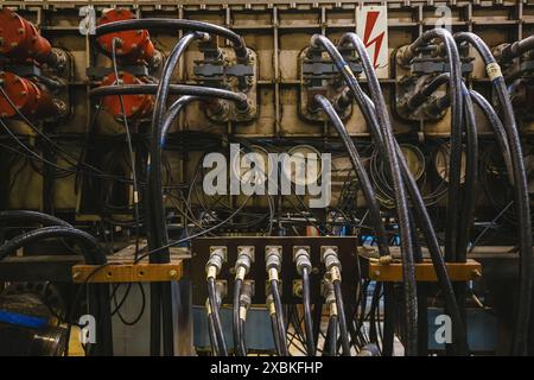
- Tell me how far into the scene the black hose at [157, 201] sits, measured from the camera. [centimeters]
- 163.3 centimeters.
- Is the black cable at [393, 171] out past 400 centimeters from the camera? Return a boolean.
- False
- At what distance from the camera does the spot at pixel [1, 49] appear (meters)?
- 2.259 meters.
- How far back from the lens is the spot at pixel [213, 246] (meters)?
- 1.841 meters.
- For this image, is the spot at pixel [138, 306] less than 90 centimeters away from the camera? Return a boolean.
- False
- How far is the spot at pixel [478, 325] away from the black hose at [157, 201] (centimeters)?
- 193.9 centimeters.
